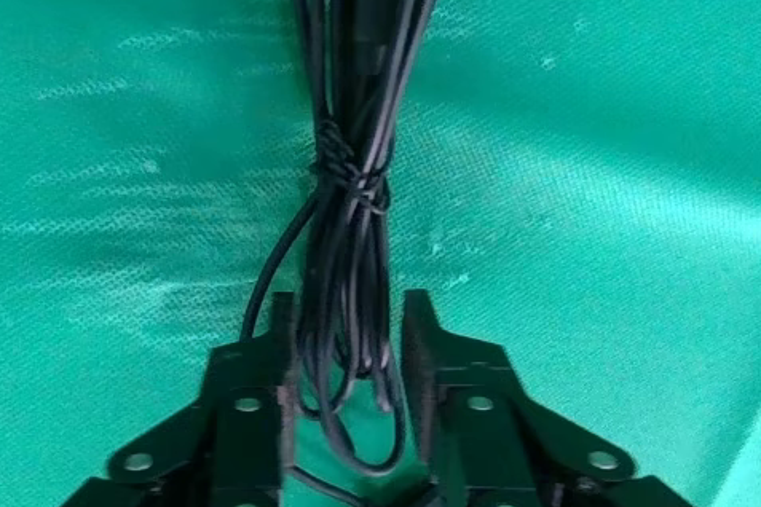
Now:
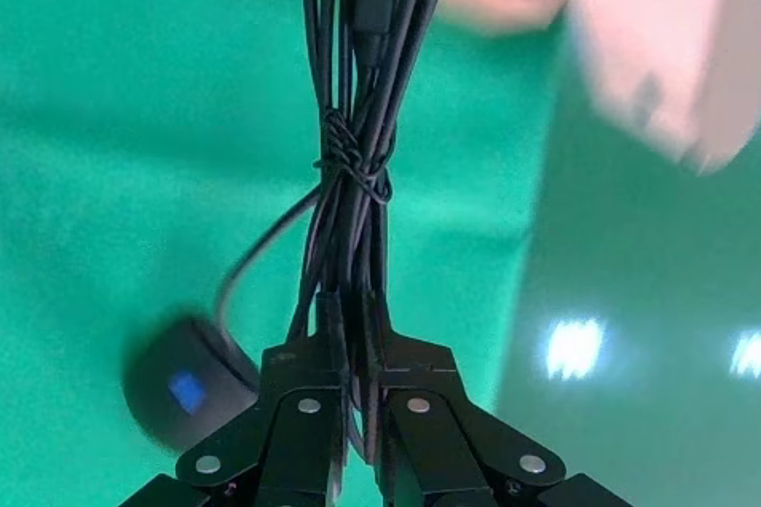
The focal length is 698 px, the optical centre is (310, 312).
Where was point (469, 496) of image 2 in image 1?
on the gripper
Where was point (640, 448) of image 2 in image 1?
out of view
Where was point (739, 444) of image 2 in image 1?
out of view
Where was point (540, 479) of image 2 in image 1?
on the gripper
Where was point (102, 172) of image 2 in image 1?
[522, 153]
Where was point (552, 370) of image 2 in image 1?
out of view
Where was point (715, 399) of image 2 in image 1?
out of view
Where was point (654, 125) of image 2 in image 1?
out of view
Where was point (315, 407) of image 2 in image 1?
on the gripper
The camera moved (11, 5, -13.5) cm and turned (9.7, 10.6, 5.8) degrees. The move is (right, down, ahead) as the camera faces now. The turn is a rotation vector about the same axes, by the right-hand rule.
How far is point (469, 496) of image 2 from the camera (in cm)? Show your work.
Same point in image 1: it moves with the camera, so can't triangulate
Estimated depth ≈ 9.3 cm
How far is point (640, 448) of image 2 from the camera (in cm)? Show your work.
Same point in image 1: out of view, so can't triangulate
Estimated depth ≈ 51.1 cm
